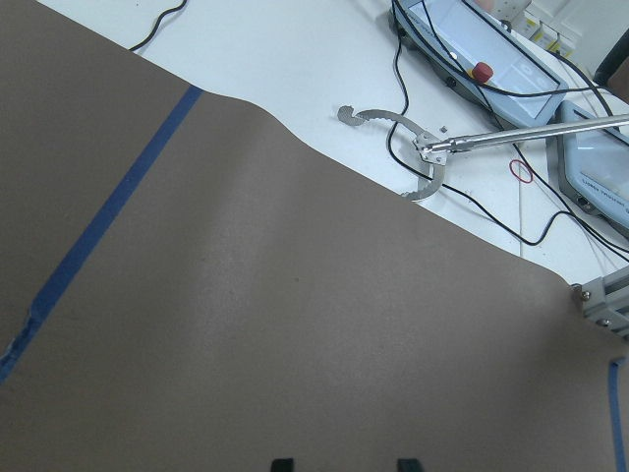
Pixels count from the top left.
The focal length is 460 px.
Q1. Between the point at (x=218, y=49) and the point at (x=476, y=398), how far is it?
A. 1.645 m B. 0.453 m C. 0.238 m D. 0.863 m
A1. B. 0.453 m

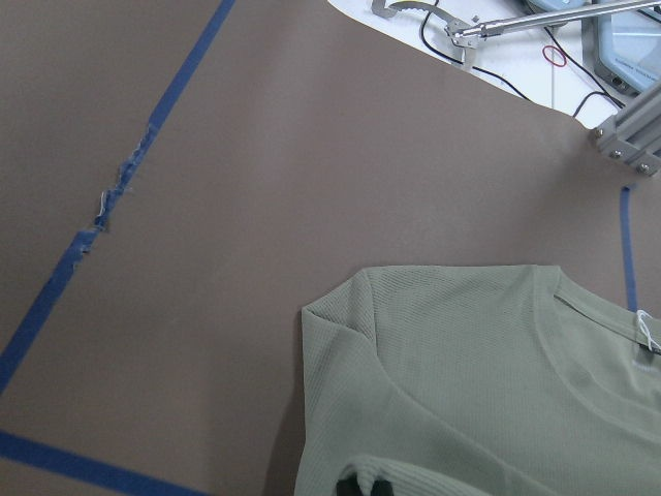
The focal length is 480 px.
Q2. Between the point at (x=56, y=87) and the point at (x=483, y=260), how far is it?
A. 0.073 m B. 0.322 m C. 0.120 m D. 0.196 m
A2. B. 0.322 m

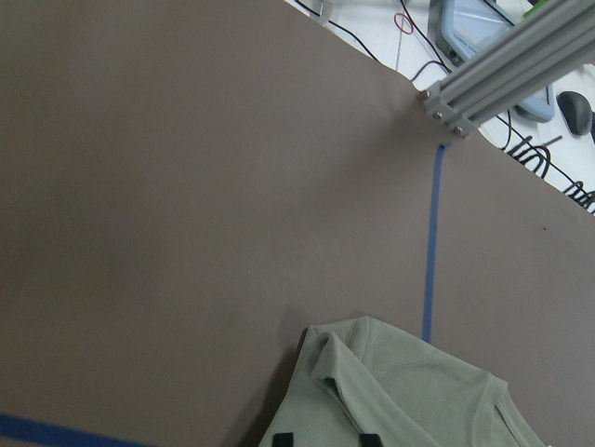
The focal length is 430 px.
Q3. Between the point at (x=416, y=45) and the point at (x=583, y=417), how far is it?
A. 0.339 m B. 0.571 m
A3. B. 0.571 m

